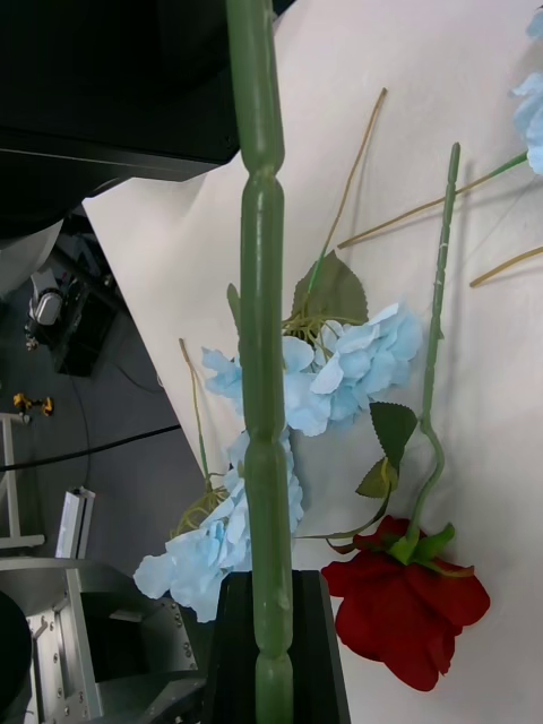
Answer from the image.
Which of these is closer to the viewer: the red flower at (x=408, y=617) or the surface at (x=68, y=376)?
the red flower at (x=408, y=617)

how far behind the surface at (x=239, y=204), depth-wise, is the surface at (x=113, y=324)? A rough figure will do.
about 1873 millimeters

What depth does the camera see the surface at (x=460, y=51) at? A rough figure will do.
about 339 millimeters

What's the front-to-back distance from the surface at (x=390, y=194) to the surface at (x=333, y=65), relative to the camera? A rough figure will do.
about 82 millimeters

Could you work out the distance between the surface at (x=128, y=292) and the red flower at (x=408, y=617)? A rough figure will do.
about 603 millimeters

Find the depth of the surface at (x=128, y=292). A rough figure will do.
about 699 millimeters

